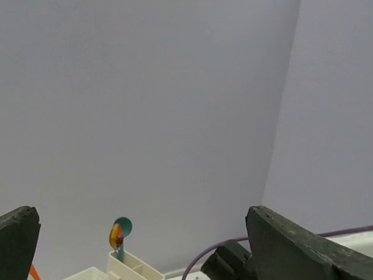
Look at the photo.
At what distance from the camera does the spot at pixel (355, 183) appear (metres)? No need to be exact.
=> 0.88 metres
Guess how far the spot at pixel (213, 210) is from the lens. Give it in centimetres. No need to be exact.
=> 99 centimetres
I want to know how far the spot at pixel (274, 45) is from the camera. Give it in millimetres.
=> 972 millimetres
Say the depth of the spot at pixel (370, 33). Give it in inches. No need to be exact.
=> 34 inches
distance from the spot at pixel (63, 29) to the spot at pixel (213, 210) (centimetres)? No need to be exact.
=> 60 centimetres
